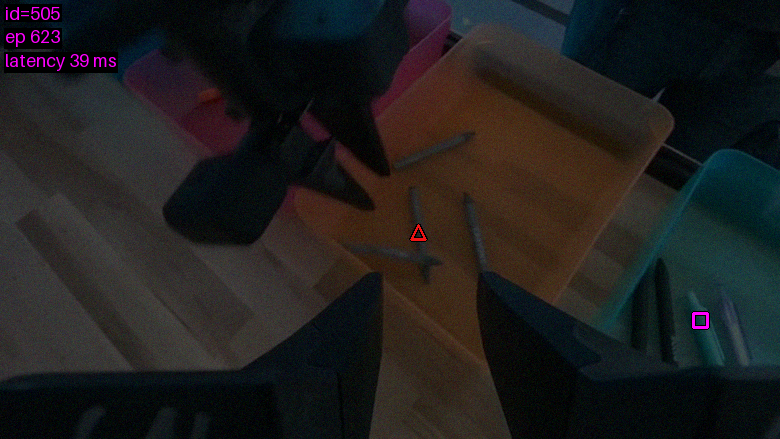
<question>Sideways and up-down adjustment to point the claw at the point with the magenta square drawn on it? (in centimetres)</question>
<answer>right: 22.0 / down: 12.1</answer>
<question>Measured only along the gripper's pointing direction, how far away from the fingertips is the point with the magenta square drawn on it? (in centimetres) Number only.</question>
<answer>15.8</answer>
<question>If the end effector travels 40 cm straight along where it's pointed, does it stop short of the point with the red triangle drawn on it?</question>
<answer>No.</answer>
